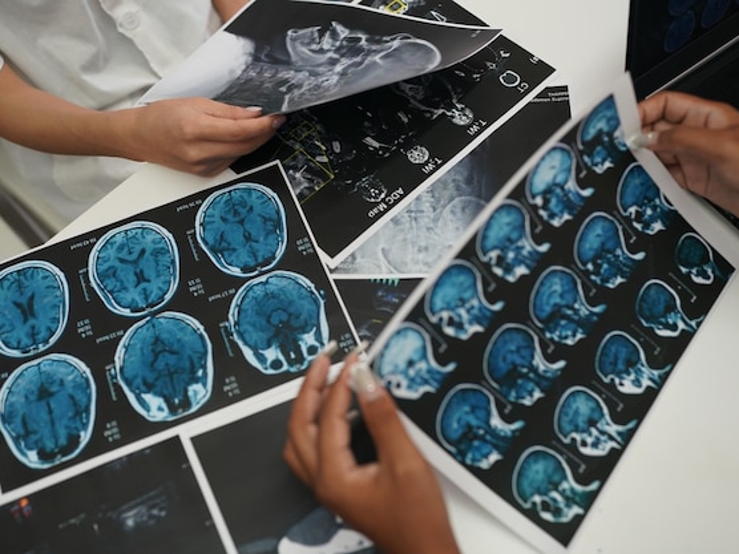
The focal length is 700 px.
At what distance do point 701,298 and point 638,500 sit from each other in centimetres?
21

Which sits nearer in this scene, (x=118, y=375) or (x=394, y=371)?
(x=394, y=371)

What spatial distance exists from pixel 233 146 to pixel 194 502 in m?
0.36

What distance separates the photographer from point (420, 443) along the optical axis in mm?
546

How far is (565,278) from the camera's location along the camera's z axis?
0.60 metres

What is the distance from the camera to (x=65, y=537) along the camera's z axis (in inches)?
23.4

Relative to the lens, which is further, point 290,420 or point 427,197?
point 427,197

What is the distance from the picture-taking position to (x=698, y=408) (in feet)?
2.11

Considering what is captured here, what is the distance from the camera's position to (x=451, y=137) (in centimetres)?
78

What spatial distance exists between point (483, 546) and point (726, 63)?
1.93ft

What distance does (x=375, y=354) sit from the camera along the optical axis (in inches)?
20.1

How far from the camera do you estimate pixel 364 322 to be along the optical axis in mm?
681

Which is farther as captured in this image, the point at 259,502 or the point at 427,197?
the point at 427,197

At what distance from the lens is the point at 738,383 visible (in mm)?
653

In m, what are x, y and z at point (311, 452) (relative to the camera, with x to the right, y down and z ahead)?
(-0.05, 0.14, 0.55)

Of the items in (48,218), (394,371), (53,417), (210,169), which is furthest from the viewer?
(48,218)

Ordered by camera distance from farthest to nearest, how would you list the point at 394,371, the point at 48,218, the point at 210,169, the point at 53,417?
1. the point at 48,218
2. the point at 210,169
3. the point at 53,417
4. the point at 394,371

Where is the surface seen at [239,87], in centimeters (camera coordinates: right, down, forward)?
(-14, -21, 78)

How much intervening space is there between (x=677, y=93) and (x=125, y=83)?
2.13 feet

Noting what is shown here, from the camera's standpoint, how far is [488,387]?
0.57 meters

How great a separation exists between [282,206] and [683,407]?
44cm

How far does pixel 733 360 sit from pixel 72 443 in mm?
617

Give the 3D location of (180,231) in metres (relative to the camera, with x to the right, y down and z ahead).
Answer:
(-0.20, -0.05, 0.73)
